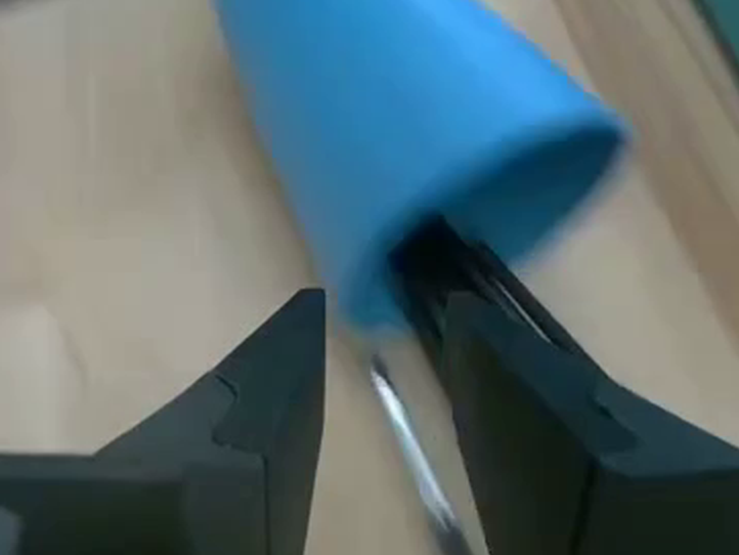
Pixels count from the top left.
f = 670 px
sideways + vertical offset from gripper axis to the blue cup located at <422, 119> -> right: 0.3 in and up: 1.0 in
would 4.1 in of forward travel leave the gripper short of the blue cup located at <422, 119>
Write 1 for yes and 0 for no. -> 0
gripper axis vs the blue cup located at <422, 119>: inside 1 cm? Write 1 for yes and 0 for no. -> 0
